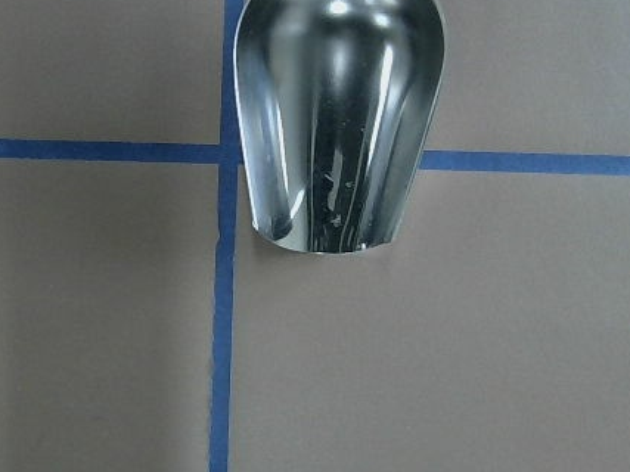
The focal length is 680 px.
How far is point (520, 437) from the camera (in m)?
0.348
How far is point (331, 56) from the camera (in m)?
0.321
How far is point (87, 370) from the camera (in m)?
0.354
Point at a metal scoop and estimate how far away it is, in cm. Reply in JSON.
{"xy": [340, 103], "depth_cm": 32.4}
